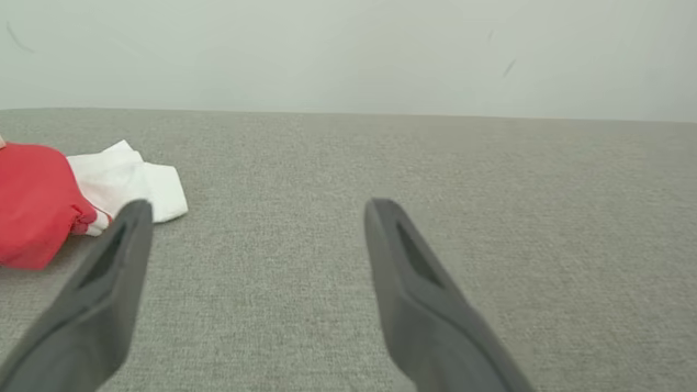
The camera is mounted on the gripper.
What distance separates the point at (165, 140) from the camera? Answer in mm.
362 mm.
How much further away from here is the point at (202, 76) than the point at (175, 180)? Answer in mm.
286 mm.
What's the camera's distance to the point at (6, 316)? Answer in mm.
211 mm.
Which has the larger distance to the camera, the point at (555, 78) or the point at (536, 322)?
The point at (555, 78).
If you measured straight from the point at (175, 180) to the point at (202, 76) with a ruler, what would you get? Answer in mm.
319 mm.
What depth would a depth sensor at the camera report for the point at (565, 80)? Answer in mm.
647 mm.
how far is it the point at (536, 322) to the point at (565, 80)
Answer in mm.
466 mm.
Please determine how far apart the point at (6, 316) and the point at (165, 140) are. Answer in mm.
178 mm.
